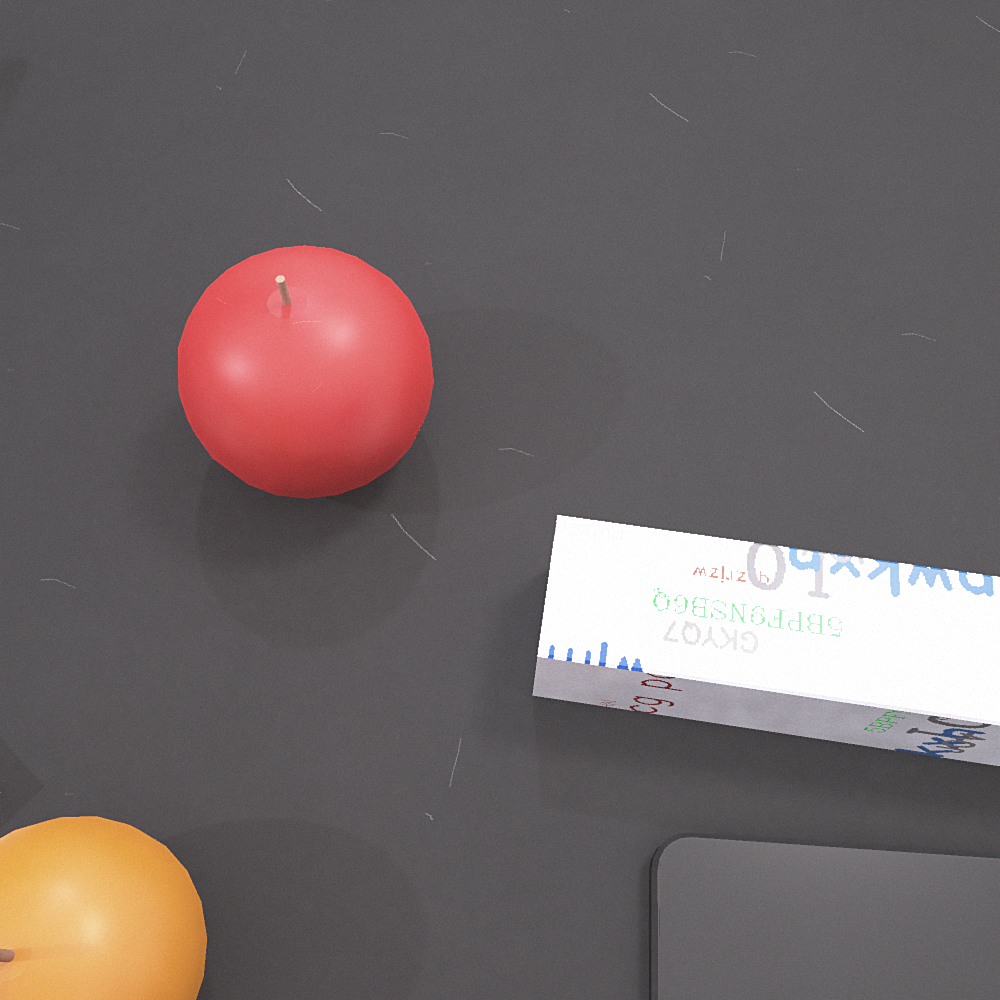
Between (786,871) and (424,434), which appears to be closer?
(786,871)

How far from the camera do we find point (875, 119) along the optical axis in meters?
0.411

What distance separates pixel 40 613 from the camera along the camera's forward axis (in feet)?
1.032

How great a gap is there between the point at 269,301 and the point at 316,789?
140mm

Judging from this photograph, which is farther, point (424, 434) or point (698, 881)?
point (424, 434)

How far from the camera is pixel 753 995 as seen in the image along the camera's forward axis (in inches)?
10.26

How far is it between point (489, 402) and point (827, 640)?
14.1 centimetres

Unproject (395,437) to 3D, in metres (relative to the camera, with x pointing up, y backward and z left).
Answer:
(0.018, -0.297, 0.031)

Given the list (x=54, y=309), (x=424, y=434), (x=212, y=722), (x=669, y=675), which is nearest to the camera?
(x=669, y=675)

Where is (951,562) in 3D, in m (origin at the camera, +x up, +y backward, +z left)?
(-0.020, -0.324, -0.145)

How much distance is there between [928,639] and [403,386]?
161 mm

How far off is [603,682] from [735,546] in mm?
53

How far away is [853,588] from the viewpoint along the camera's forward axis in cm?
27.7

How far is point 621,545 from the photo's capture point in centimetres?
28.2

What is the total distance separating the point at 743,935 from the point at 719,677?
6.9cm

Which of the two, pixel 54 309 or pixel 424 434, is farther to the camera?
pixel 54 309

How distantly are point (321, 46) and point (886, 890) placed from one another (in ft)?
1.252

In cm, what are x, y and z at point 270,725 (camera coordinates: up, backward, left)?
(-6.7, -29.9, 6.8)

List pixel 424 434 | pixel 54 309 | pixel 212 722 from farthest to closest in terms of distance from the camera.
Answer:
1. pixel 54 309
2. pixel 424 434
3. pixel 212 722

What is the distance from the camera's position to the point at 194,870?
0.281 metres

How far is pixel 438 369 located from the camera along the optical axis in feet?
1.167

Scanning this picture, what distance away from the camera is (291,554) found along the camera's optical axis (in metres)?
0.324

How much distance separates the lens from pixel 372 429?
0.944 ft
